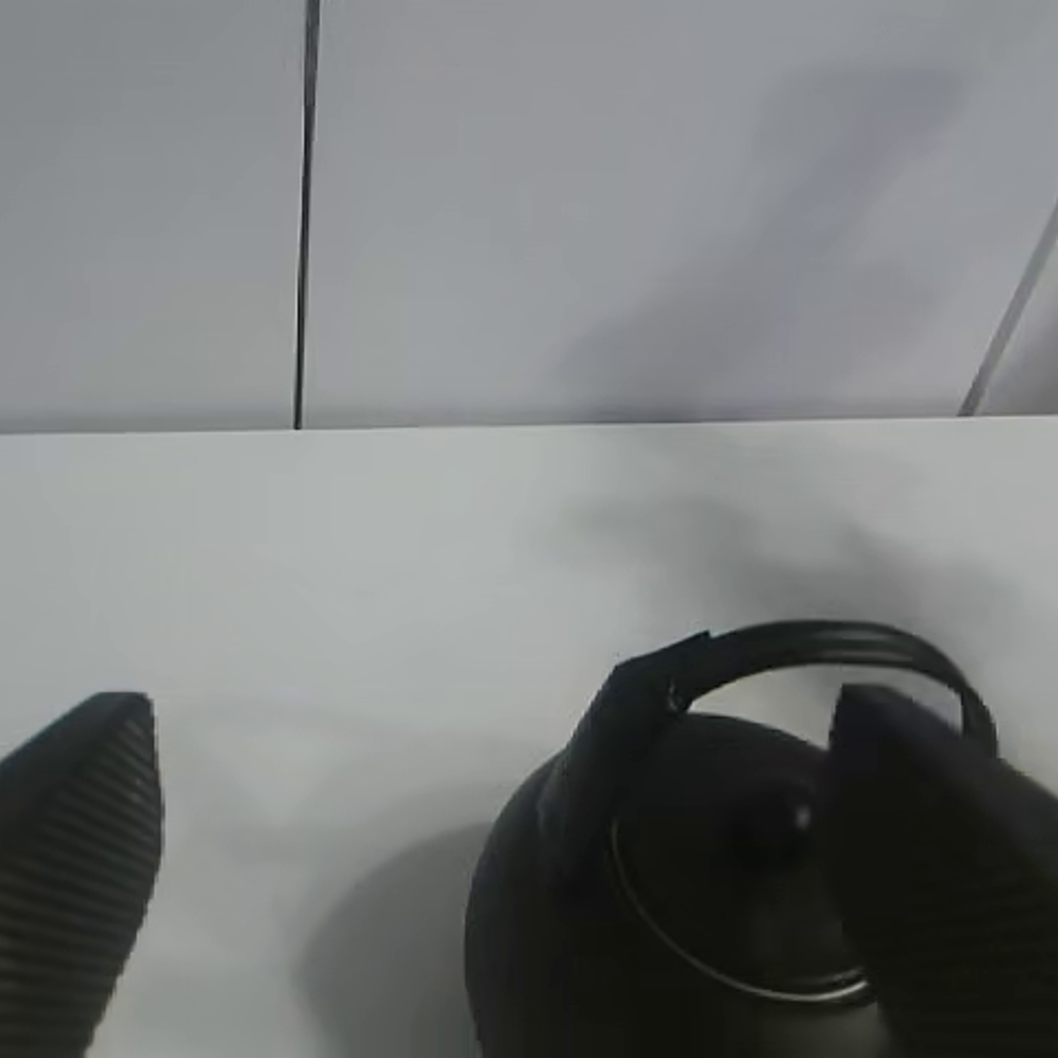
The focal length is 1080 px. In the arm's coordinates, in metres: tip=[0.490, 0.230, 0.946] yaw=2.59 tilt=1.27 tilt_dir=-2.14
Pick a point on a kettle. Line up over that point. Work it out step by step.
Kettle: at (666, 929)
Where the gripper would land: below the image
Error right in the image ≈ 0.050 m
Error up in the image ≈ 0.053 m
Image right, in the arm's axes = (cos(yaw), sin(yaw)) = (cos(2.59), sin(2.59)) = (-0.852, 0.524)
Image up, in the arm's axes = (-sin(yaw), cos(yaw)) = (-0.524, -0.852)
Move = error right * image right + error up * image up = 0.050 * (-0.852, 0.524) + 0.053 * (-0.524, -0.852) = (-0.070, -0.019) m
Goal = tip + move = (0.490, 0.230) + (-0.070, -0.019) = (0.420, 0.211) m
Distance to move = sqrt((-0.070)^2 + (-0.019)^2) = 0.073 m
Already lined up (within 0.02 m)? 0.073 >= 0.02, so no
